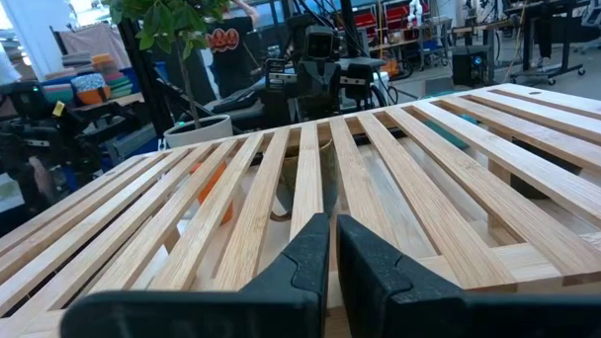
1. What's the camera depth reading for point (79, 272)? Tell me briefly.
Close to 16.3 cm.
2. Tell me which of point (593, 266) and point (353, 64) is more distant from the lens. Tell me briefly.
Point (353, 64) lies farther out.
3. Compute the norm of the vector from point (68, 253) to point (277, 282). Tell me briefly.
I'd say 19.6 cm.
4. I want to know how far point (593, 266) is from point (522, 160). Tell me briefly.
I get 8.7 cm.
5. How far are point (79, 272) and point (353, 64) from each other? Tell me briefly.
Estimated: 53.1 cm.
